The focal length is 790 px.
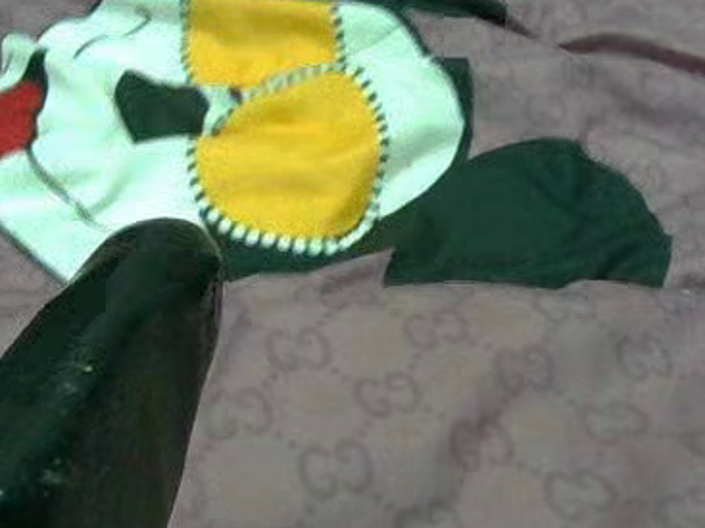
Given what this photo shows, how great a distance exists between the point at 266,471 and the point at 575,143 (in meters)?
0.181

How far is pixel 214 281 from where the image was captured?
99 millimetres

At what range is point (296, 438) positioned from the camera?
0.187m

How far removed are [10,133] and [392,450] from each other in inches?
7.50

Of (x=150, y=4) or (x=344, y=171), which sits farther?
(x=150, y=4)

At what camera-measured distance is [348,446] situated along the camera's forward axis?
0.187 m

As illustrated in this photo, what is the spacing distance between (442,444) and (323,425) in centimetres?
2.9

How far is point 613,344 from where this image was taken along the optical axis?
0.690ft

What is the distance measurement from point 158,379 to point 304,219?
0.193 m

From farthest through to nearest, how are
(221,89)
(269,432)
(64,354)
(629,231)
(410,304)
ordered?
(221,89) > (629,231) > (410,304) > (269,432) > (64,354)

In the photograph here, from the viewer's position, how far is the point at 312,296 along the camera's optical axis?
23.0cm

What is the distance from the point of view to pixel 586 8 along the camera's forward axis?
377mm

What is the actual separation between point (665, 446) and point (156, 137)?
0.666 feet

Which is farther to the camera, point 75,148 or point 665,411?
point 75,148

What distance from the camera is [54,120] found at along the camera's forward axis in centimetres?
29.4

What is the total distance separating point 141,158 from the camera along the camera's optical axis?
0.924ft

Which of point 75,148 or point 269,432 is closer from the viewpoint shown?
point 269,432

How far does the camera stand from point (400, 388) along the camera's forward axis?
7.80 inches

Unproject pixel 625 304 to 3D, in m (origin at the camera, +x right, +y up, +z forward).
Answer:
(0.079, -0.012, 0.221)

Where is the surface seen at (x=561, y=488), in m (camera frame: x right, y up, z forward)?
(0.048, -0.052, 0.180)

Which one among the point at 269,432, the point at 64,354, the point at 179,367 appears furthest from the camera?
the point at 269,432

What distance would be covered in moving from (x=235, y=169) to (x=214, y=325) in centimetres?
18.1

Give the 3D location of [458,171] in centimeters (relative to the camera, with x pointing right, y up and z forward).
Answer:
(3.9, 3.4, 28.6)
